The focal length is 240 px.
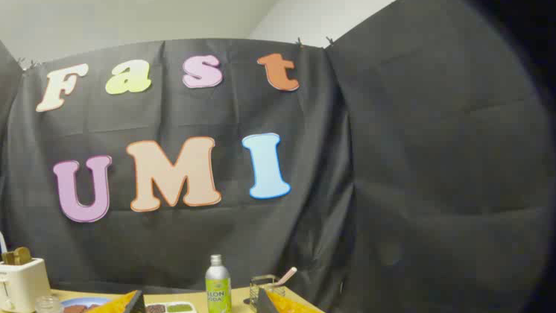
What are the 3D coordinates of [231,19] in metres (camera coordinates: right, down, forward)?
(-0.224, -1.126, 1.450)

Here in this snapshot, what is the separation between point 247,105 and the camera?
111.0cm

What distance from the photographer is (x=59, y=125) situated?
2.833 feet

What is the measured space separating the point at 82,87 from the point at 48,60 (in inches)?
27.47

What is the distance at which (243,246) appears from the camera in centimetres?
87.1

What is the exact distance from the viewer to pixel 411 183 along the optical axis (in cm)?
78.5

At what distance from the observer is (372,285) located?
78.4 cm

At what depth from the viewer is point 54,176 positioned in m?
0.77

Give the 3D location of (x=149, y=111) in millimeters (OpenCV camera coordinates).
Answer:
(-563, -259, 994)

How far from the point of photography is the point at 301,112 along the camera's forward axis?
115.9 centimetres

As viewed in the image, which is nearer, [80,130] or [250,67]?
[80,130]

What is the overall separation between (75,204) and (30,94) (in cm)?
94.9

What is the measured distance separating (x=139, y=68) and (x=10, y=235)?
1238 millimetres

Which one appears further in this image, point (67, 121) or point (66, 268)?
point (67, 121)

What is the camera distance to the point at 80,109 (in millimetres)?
920

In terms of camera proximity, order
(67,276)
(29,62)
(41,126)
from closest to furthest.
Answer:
1. (67,276)
2. (41,126)
3. (29,62)

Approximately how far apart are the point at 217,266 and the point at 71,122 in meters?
1.08

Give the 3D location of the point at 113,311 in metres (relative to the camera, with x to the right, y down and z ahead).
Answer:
(-0.078, 0.089, 0.078)

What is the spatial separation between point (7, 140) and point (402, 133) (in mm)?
1926

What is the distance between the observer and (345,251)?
92.1 cm

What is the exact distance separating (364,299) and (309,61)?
4.297 feet

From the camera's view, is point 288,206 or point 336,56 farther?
point 336,56

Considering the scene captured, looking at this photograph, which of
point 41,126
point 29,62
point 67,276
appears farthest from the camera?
point 29,62
